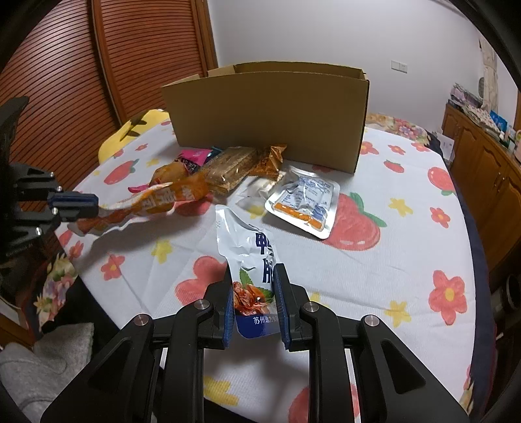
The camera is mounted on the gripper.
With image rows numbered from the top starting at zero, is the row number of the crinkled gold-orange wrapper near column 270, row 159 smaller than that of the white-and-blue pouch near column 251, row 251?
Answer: Yes
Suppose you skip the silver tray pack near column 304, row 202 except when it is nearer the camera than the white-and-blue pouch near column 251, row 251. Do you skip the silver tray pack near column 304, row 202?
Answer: Yes
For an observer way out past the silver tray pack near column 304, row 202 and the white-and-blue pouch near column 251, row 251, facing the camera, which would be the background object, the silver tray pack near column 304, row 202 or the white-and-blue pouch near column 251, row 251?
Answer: The white-and-blue pouch
